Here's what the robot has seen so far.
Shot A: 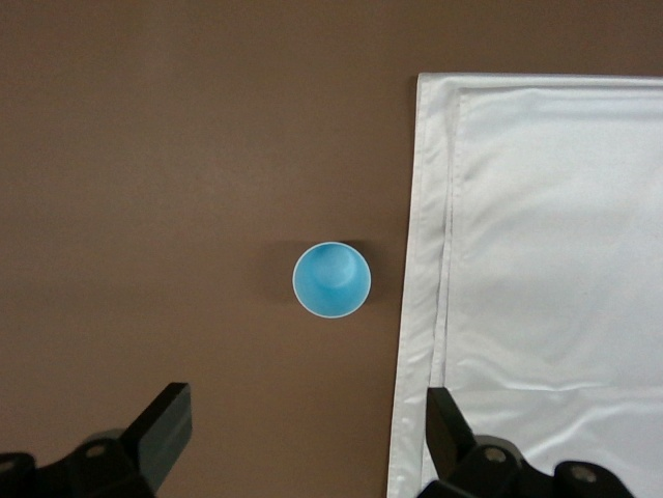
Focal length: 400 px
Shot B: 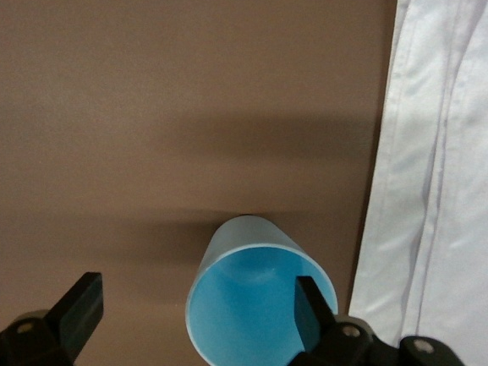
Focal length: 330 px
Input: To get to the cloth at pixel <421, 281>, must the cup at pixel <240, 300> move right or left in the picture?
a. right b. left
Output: a
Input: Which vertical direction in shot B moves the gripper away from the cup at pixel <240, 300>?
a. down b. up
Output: b
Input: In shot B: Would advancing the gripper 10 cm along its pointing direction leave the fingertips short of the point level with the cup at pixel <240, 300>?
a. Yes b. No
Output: b
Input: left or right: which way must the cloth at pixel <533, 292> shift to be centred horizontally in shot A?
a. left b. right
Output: a
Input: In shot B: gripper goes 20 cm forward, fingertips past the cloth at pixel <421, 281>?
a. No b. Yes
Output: b
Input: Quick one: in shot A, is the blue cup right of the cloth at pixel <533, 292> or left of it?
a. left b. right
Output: a
